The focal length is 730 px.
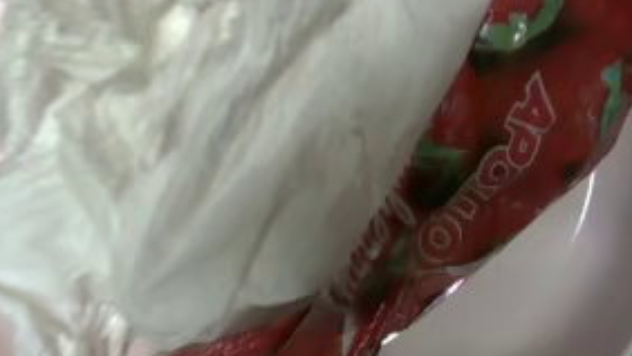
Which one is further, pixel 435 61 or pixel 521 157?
pixel 435 61

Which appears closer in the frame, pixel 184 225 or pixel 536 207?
pixel 536 207

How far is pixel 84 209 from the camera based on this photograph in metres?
0.150

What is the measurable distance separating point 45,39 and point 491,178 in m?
0.099

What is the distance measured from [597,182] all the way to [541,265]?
0.020 metres

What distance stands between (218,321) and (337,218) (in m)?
0.032

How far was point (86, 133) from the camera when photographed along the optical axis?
5.87 inches

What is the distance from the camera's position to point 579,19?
4.10 inches

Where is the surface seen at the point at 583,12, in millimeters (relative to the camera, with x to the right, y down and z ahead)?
(38, -23, 104)

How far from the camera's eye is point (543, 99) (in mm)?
106

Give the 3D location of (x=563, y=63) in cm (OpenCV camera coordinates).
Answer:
(3.5, -1.6, 10.5)

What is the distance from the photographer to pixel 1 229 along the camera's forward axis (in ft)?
0.498

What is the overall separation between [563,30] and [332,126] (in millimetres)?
53

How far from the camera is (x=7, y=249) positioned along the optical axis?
152mm

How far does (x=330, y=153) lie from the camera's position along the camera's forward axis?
5.72 inches

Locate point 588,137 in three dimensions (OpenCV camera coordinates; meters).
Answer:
(0.041, -0.006, 0.112)

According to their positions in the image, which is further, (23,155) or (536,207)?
(23,155)

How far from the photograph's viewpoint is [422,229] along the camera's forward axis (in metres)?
0.113

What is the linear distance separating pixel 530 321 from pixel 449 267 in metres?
0.042

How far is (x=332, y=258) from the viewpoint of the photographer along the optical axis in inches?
5.67

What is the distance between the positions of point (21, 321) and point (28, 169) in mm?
34
